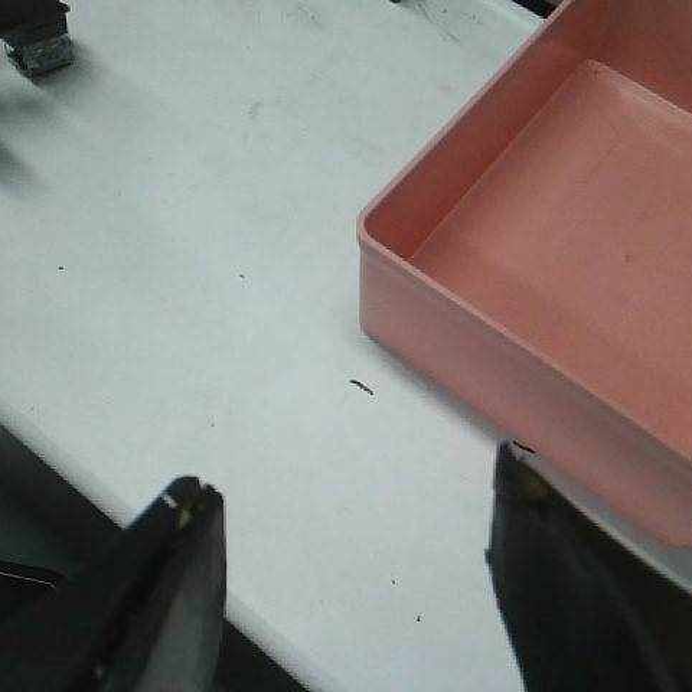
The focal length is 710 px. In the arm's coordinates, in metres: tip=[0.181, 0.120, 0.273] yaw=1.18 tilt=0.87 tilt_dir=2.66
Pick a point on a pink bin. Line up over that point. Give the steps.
Pink bin: pixel (586, 258)
Where the gripper would land: (305, 659)
Offset right in the image ≈ 0.177 m
Offset up in the image ≈ 0.231 m
Image right, in the arm's axes = (cos(yaw), sin(yaw)) = (cos(1.18), sin(1.18)) = (0.381, 0.925)
Image up, in the arm's axes = (-sin(yaw), cos(yaw)) = (-0.925, 0.381)
Move = offset right × image right + offset up × image up = 0.177 × (0.381, 0.925) + 0.231 × (-0.925, 0.381) = (-0.146, 0.252) m
Target = tip + move = (0.181, 0.120) + (-0.146, 0.252) = (0.035, 0.372) m
Length of the move = √((-0.146)² + 0.252²) = 0.291 m
Already lined up (within 0.02 m)? 0.291 ≥ 0.02, so no
